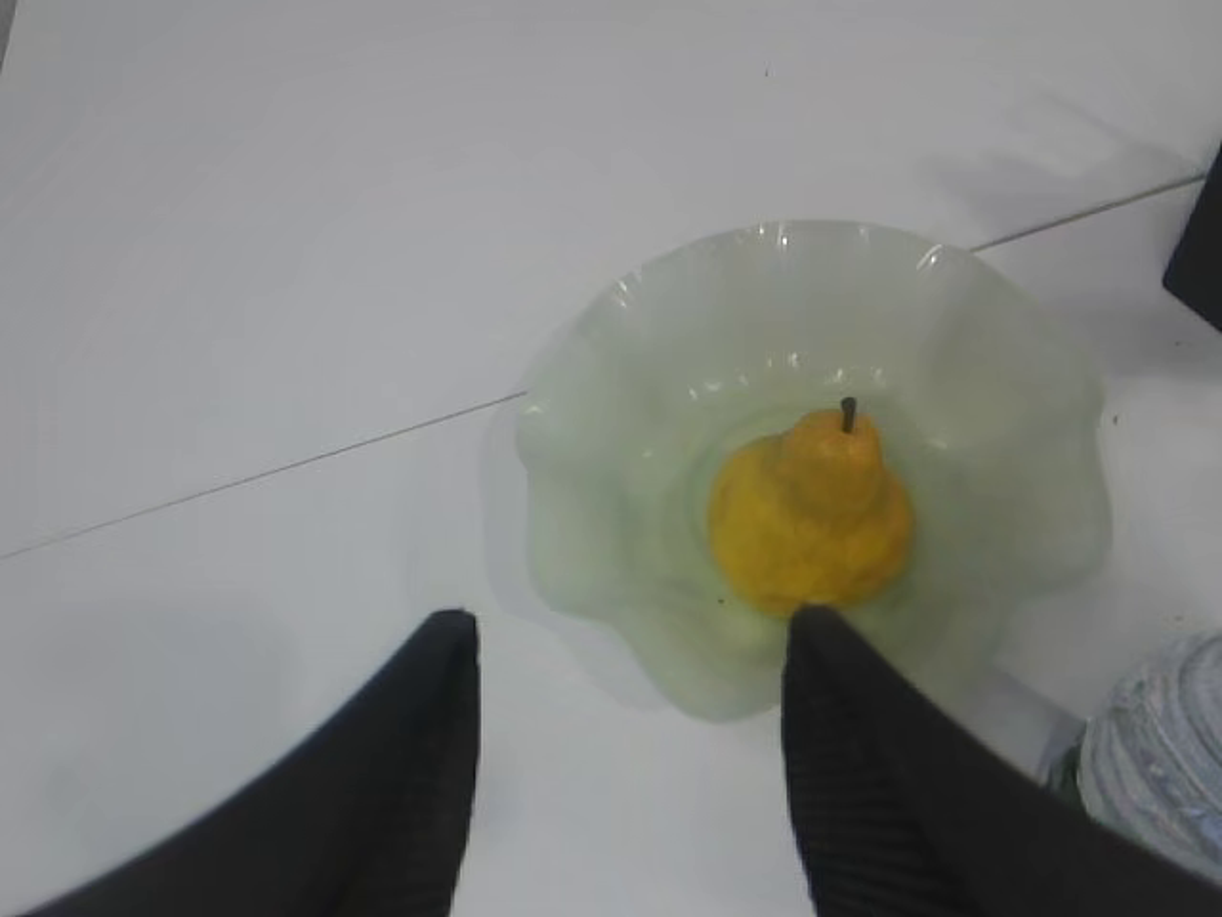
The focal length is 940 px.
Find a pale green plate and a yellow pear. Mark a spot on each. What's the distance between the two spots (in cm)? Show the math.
Pale green plate: at (749, 329), depth ≈ 42.9 cm
Yellow pear: at (808, 507), depth ≈ 32.1 cm
Offset across the image ≈ 7.2 cm
Depth offset = 42.9 − 32.1 = 10.8 cm
Distance = √(offset across the image² + depth offset²) = √(7.2² + 10.8²) = 13.0 cm
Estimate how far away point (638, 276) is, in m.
0.417
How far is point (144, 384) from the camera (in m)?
0.519
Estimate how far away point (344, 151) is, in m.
0.602
